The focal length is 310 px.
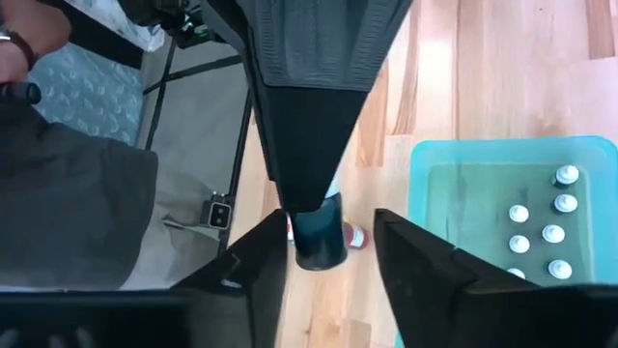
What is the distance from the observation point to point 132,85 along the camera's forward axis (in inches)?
96.59

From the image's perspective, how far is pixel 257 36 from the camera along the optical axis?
2.81 inches

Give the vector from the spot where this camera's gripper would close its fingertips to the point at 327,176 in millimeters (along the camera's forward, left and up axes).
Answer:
(-22, 5, 17)

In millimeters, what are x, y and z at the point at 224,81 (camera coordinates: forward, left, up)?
(2089, 550, 602)

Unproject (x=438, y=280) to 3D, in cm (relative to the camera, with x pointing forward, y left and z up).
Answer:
(6.6, -2.8, -2.3)

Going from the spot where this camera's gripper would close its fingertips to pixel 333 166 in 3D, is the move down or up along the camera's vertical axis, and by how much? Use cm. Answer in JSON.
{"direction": "up", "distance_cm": 2.0}

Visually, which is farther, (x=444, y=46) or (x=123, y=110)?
(x=123, y=110)

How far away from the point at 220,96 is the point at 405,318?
213.4cm

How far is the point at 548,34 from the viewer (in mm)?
397

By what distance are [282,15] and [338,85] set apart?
2.1 cm

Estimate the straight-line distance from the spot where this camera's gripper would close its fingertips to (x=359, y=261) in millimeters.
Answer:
354

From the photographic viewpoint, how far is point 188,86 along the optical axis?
2278 mm

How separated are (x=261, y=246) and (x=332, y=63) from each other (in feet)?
0.155

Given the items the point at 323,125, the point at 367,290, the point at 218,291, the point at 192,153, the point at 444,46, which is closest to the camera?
the point at 218,291

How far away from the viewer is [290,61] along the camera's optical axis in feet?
0.241

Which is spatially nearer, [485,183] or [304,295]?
[485,183]

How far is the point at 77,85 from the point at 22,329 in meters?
2.637

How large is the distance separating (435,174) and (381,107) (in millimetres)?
134

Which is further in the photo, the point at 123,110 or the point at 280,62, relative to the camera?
the point at 123,110

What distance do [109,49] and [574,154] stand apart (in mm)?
2822

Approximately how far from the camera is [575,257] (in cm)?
32.7

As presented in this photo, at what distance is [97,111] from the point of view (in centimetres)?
219.5

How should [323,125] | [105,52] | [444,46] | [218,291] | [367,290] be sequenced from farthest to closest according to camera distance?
[105,52] → [444,46] → [367,290] → [323,125] → [218,291]

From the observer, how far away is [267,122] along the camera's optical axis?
0.080 m

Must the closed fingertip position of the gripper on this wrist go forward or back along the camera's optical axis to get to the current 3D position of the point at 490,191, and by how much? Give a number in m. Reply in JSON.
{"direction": "forward", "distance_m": 0.274}

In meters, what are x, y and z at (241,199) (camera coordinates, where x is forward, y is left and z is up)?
(0.579, 0.120, -0.051)

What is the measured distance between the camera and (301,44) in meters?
0.072
